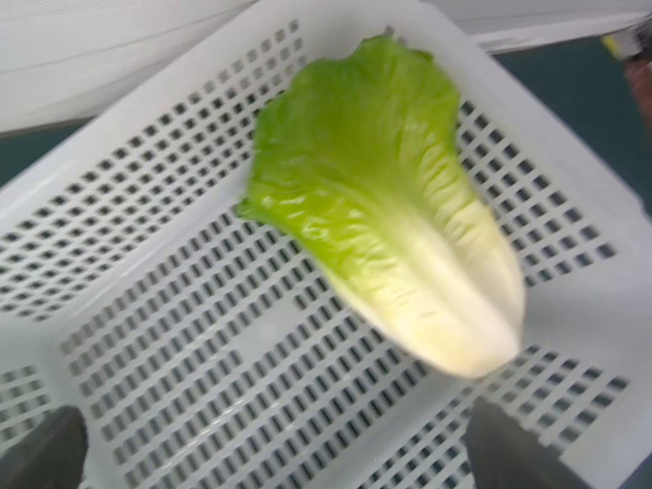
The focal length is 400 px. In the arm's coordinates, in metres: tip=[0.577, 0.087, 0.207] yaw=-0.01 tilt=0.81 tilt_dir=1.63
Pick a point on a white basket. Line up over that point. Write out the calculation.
White basket: at (102, 294)
Where the gripper would land: (289, 382)
Error right in the image ≈ -0.139 m
Error up in the image ≈ 0.055 m
Image right, in the arm's axes = (cos(yaw), sin(yaw)) = (cos(-0.01), sin(-0.01)) = (1.000, -0.010)
Image up, in the arm's axes = (-sin(yaw), cos(yaw)) = (0.010, 1.000)
Move = error right × image right + error up × image up = -0.139 × (1.000, -0.010) + 0.055 × (0.010, 1.000) = (-0.138, 0.056) m
Target = tip + move = (0.577, 0.087) + (-0.138, 0.056) = (0.439, 0.143) m
Length of the move = √((-0.138)² + 0.056²) = 0.149 m
Lined up before moving (within 0.02 m)? 0.149 ≥ 0.02, so no
